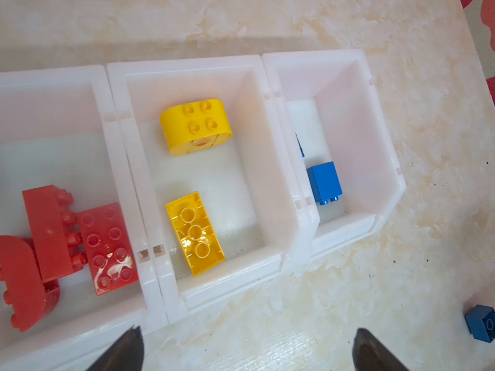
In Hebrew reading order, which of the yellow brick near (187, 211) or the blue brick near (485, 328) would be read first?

the blue brick

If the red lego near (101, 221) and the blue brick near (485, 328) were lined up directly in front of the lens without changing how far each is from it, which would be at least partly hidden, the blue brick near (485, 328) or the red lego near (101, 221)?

the blue brick

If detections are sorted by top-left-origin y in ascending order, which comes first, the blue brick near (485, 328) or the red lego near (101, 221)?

the red lego

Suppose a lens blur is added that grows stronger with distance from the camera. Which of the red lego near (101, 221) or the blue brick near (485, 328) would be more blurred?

the blue brick

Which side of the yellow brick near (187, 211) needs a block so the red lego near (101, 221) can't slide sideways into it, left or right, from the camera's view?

left

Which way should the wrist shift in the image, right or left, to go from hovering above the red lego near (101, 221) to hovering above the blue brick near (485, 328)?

right

